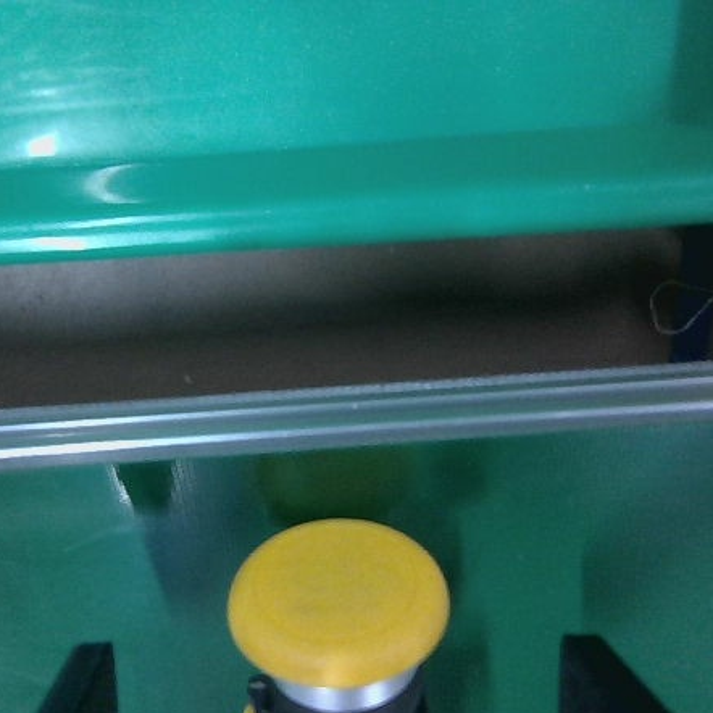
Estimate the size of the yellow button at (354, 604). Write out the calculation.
Actual span ≈ 4.0 cm
Opposite edges: (229, 604), (449, 604)
Span in pixels = 449 − 229 = 220 px
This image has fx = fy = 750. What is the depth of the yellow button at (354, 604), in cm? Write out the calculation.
Depth = focal length × actual span ÷ span in pixels = 750 × 4.0 ÷ 220 = 13.6 cm
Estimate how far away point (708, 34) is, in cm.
17.2
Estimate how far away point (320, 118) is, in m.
0.184
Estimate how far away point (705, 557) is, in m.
0.152
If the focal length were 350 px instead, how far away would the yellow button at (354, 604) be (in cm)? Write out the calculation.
Depth = focal length × actual span ÷ span in pixels = 350 × 4.0 ÷ 220 = 6.4 cm
